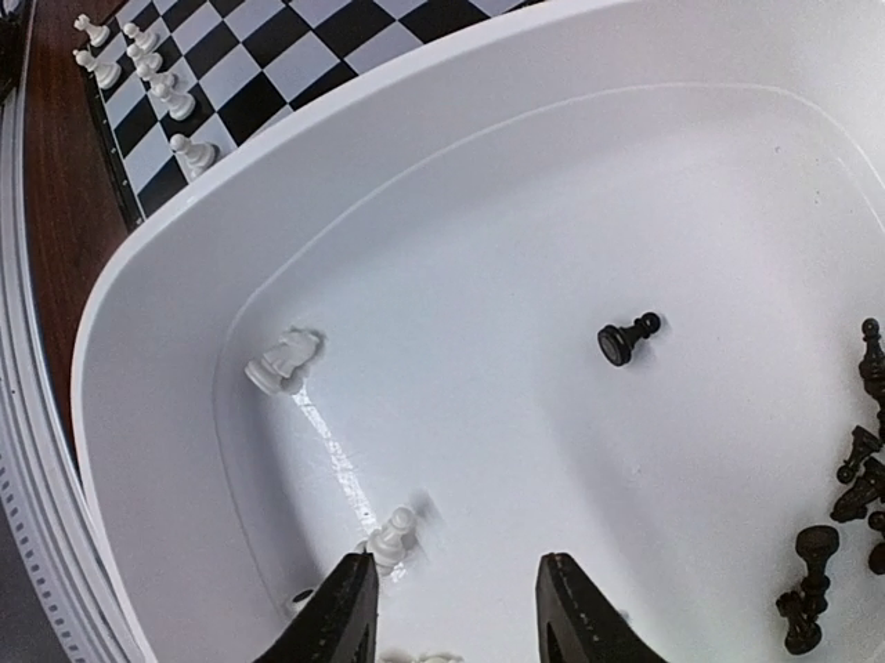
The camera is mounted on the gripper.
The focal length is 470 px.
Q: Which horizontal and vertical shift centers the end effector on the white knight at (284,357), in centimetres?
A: left: 7.0 centimetres and up: 0.2 centimetres
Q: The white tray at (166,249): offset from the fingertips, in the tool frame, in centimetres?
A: left: 9.2 centimetres, up: 5.8 centimetres and forward: 6.6 centimetres
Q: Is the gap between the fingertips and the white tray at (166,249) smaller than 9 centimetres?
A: no
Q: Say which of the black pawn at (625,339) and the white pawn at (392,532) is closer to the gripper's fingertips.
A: the white pawn
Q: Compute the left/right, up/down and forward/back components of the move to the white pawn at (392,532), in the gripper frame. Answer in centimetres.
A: left: 2.4 centimetres, down: 5.3 centimetres and forward: 6.1 centimetres
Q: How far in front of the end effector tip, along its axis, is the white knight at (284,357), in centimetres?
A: approximately 10.2 centimetres
